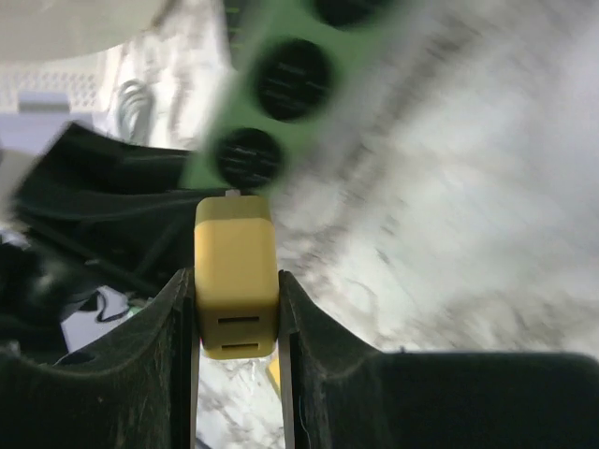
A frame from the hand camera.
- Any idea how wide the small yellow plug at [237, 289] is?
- 2.6 centimetres
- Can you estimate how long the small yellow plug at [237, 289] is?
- 5.7 centimetres
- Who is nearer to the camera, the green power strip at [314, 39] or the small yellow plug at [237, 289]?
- The small yellow plug
